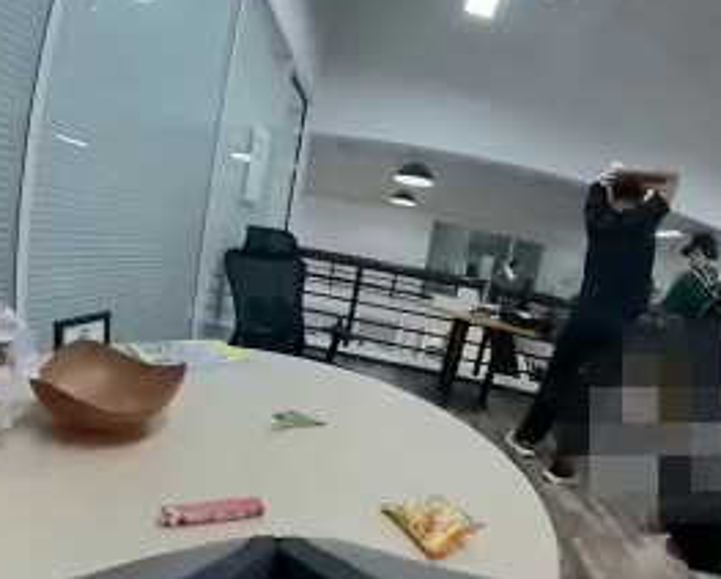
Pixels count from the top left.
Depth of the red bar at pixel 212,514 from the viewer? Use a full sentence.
The distance from the camera to the red bar at pixel 212,514 is 0.39 meters.

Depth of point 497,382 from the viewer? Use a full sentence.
The distance from the camera to point 497,382 is 3.98 meters.

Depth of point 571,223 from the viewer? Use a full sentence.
The distance from the camera to point 571,223 is 4.28 meters.

